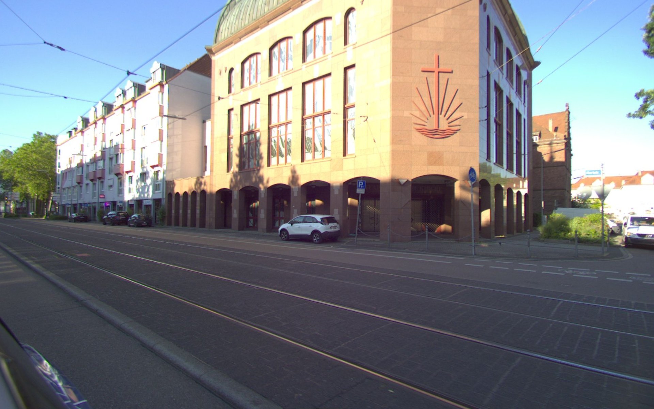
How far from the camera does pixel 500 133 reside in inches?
972

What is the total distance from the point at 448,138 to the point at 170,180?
3123 centimetres

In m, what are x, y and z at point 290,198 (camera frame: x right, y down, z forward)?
(-2.18, -0.30, 23.82)

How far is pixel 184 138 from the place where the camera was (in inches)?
1565

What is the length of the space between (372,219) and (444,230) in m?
5.33

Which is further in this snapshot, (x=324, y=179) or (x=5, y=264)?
(x=324, y=179)

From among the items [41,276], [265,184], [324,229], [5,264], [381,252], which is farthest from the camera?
[265,184]

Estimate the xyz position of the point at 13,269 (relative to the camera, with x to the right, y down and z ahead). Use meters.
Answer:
(-9.52, 1.97, 10.50)

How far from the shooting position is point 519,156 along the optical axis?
30.3 metres

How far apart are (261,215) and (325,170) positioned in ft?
23.1

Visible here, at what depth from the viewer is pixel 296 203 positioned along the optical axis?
2345 centimetres

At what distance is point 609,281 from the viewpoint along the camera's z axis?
10.0 m

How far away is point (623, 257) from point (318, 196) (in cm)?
1825

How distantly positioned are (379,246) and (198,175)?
28.2 metres

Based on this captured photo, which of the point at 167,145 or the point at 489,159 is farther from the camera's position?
the point at 167,145

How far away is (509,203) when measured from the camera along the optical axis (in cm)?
2738

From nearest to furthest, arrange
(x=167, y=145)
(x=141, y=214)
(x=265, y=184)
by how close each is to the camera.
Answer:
(x=265, y=184), (x=167, y=145), (x=141, y=214)

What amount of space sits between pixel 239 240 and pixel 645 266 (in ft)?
78.2

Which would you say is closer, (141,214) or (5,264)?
(5,264)

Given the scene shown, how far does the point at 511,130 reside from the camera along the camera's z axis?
27.5m

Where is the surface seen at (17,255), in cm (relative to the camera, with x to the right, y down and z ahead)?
(-1241, 207, 1387)

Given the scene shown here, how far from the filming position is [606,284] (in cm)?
965

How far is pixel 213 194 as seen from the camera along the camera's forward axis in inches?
1212
